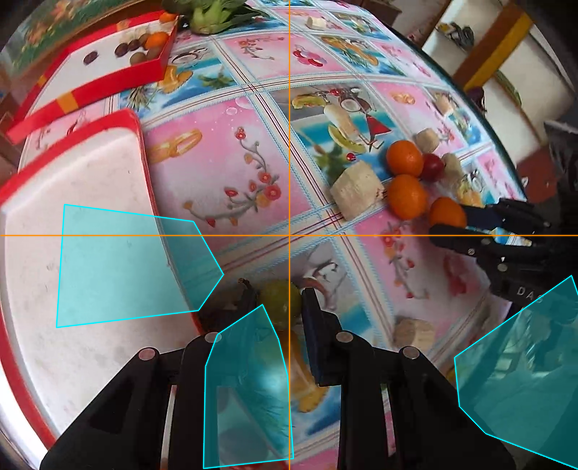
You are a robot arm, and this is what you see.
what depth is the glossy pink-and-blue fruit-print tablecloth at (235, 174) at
15.6cm from the camera.

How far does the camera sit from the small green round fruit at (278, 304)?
11.0cm.

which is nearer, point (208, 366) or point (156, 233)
Point (208, 366) is nearer the lens.

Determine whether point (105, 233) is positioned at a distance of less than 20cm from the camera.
Yes

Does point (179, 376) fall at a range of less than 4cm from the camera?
No

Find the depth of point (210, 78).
Estimated at 18.1cm.

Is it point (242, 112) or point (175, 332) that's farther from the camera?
It would be point (242, 112).

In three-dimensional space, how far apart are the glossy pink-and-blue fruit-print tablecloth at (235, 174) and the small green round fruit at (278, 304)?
9.7cm

